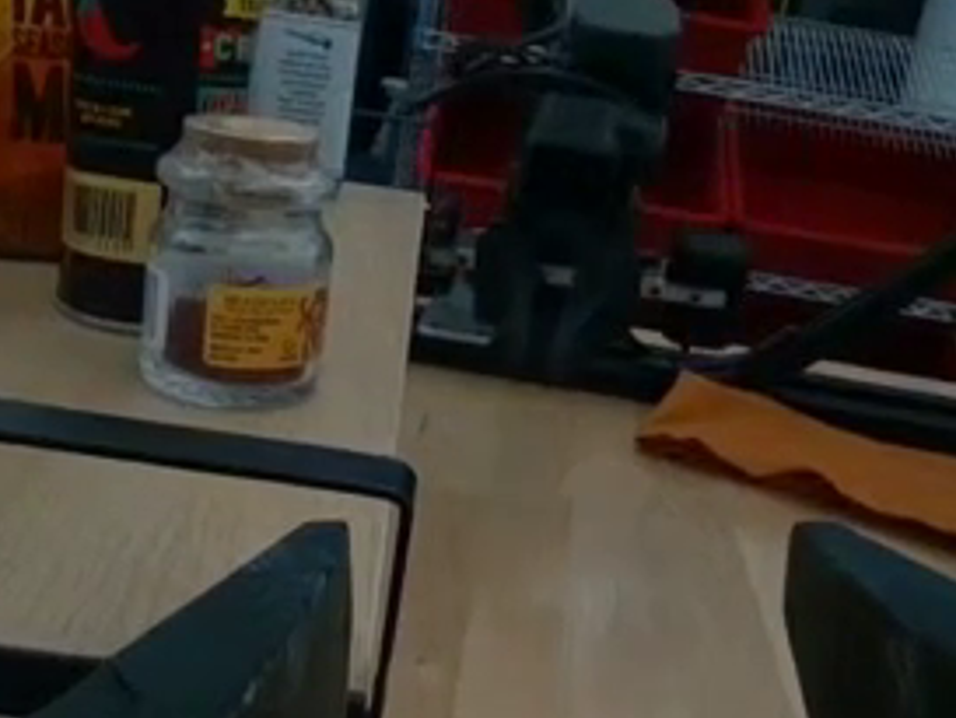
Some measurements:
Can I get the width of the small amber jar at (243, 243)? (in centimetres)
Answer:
approximately 3.8 cm
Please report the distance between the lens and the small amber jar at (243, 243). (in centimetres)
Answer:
approximately 24.3 cm
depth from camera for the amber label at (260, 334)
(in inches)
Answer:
approximately 9.8 in
